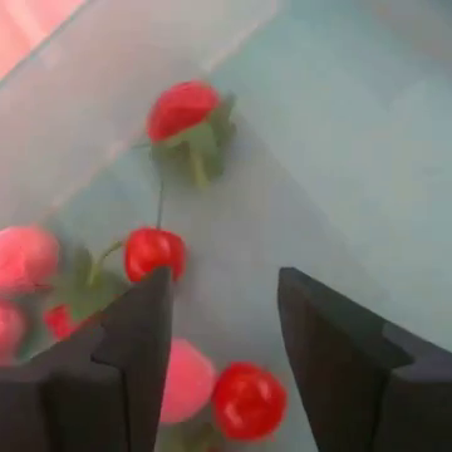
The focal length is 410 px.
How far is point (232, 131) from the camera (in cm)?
18.0
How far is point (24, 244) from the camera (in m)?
0.158
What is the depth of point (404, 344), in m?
0.065
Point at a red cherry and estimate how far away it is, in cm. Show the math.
Pixel: (247, 391)
Opposite edges: (215, 388), (280, 421)
Size in the image = √((280 - 215)² + (421 - 388)²) = 73 px
True size ≈ 2.4 cm
Distance = focal length × true size / size in the image = 410 × 2.4 / 73 = 13.5 cm
